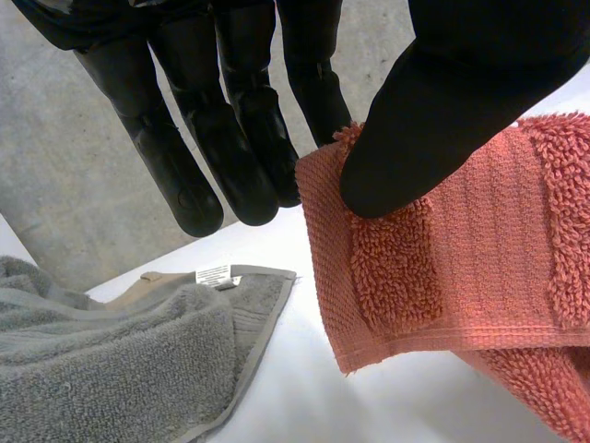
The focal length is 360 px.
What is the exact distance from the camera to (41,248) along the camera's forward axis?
23.75 inches

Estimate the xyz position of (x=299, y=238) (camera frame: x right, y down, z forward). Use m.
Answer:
(0.004, 0.018, 0.476)

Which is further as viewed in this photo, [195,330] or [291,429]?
[195,330]

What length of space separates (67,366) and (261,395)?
0.121m

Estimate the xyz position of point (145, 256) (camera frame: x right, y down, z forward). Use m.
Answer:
(-0.272, 0.057, 0.651)

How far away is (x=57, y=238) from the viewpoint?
606 mm

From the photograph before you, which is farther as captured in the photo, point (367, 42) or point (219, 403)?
point (367, 42)

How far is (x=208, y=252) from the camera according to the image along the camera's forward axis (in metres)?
0.569

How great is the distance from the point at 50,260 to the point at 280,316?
498 mm

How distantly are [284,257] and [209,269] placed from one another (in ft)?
0.332

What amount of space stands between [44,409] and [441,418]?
0.215 meters

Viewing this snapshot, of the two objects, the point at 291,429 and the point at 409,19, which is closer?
the point at 291,429

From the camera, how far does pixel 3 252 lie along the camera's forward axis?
20.88 inches

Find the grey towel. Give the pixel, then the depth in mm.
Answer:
[93, 369], 216 mm

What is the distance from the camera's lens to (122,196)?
0.617 m

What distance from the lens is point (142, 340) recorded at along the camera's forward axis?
0.233m

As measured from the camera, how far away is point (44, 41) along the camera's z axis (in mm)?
536

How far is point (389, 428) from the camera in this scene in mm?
189
